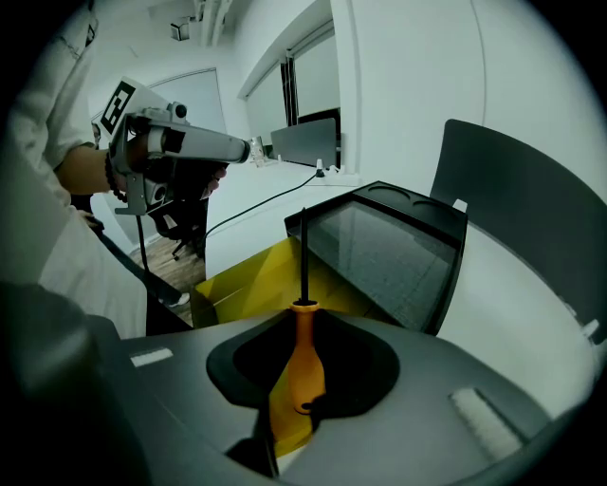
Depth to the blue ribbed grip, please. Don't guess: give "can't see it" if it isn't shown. can't see it
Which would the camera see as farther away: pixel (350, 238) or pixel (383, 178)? pixel (383, 178)
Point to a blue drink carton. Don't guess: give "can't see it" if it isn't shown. can't see it
